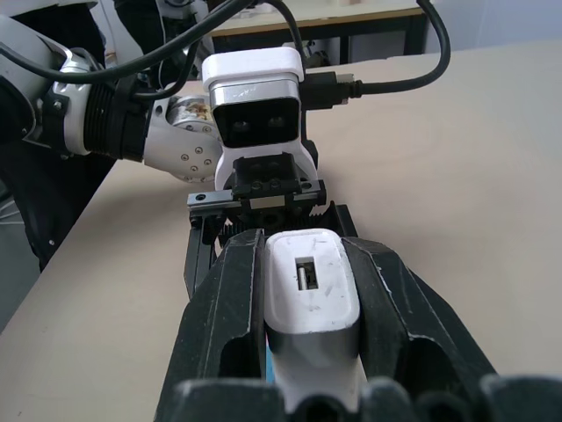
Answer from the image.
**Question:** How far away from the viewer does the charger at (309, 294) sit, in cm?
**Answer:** 8.0 cm

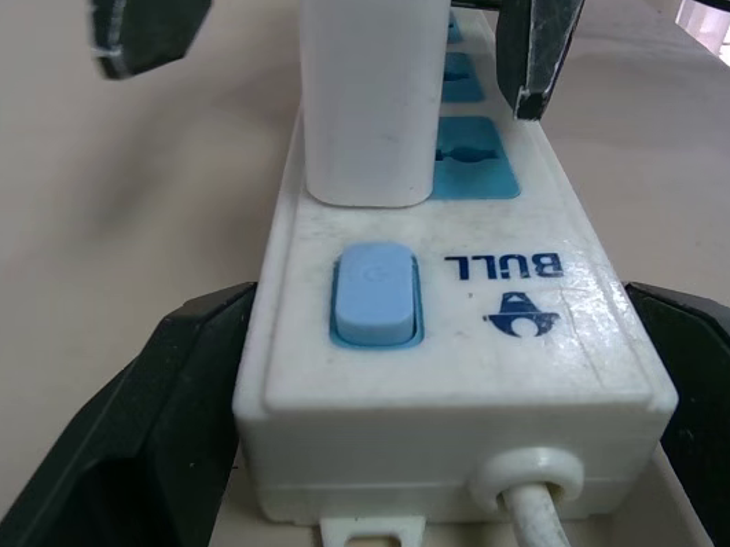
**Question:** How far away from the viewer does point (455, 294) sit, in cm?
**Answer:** 8.2 cm

